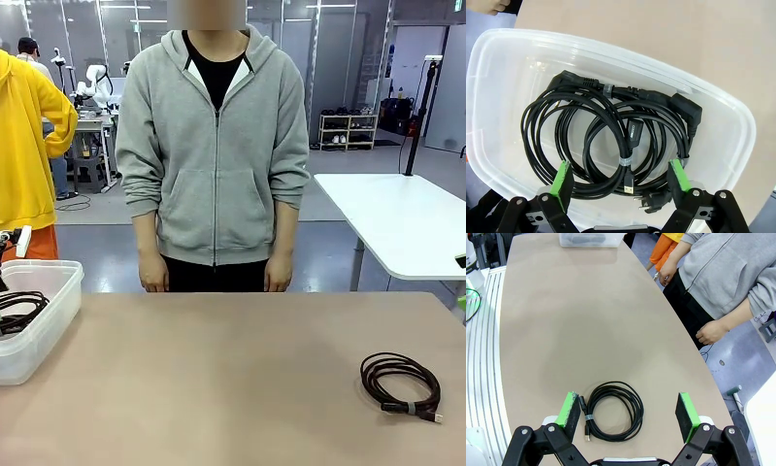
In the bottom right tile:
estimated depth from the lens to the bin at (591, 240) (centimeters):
66.9
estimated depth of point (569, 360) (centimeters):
43.1
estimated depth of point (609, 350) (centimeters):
47.5
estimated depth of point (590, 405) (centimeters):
37.7
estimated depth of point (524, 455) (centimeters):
7.1
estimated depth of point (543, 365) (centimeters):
40.7
